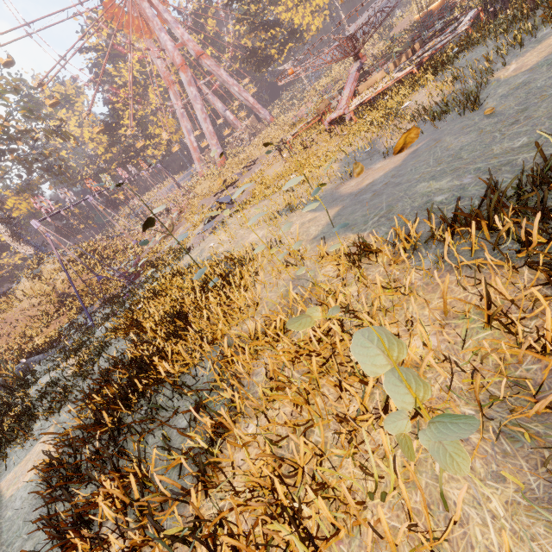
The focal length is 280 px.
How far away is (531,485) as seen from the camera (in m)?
1.55

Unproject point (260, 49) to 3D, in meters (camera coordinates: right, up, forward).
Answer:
(-2.26, 33.97, 41.41)

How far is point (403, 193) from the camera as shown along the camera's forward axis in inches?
199

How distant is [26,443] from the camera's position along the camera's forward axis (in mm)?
6164

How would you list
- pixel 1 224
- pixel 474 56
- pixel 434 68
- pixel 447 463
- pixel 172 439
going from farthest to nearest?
pixel 1 224 → pixel 434 68 → pixel 474 56 → pixel 172 439 → pixel 447 463

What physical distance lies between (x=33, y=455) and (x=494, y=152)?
10.0 meters

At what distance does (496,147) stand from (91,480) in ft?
25.5

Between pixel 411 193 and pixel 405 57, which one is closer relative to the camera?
pixel 411 193

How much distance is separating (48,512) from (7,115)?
3630 cm

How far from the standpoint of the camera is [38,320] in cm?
2333

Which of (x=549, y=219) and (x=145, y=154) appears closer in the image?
(x=549, y=219)

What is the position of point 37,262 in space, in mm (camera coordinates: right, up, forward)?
(-26165, 1467, 30281)

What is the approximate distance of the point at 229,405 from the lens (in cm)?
311

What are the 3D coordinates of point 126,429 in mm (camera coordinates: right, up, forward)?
(-2186, -2249, 4031)

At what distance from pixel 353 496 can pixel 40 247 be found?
137 feet

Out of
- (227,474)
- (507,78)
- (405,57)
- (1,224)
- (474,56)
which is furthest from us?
(1,224)

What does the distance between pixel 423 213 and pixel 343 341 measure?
95.1 inches

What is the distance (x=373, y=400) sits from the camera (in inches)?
94.8

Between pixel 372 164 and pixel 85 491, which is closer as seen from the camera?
pixel 85 491

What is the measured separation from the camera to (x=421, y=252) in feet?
11.3

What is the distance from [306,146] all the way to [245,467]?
16035 millimetres

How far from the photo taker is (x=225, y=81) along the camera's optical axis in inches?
1874

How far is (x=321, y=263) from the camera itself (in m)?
4.60
